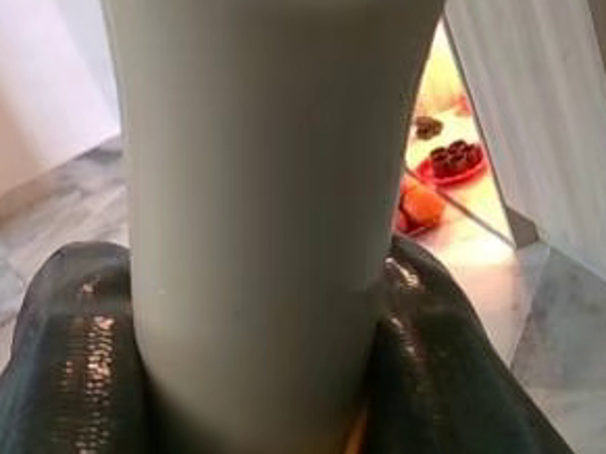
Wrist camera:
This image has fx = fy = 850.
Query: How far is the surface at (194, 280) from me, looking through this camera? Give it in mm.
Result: 63 mm
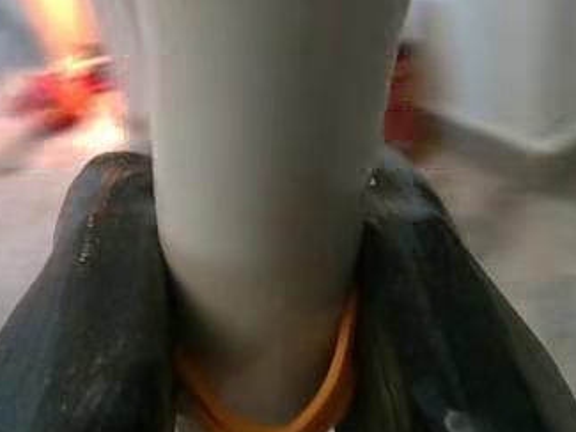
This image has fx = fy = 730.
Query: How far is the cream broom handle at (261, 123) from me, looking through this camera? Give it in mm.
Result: 60 mm
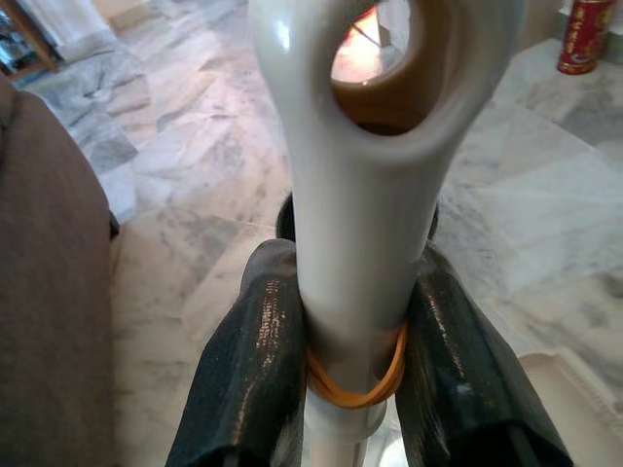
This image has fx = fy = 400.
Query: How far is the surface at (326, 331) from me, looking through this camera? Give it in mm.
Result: 70 mm
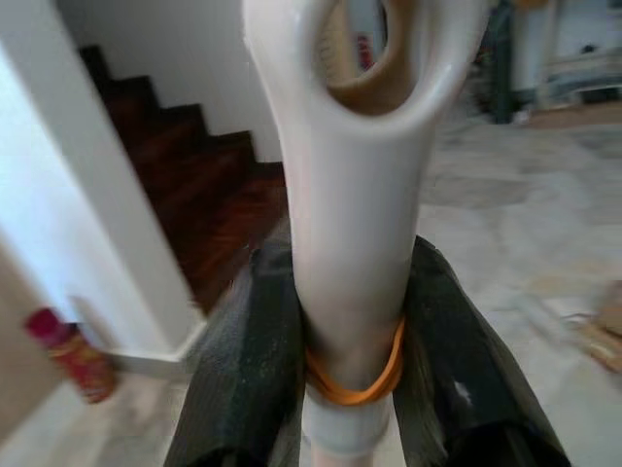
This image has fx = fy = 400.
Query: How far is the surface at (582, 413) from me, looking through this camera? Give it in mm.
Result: 815 mm
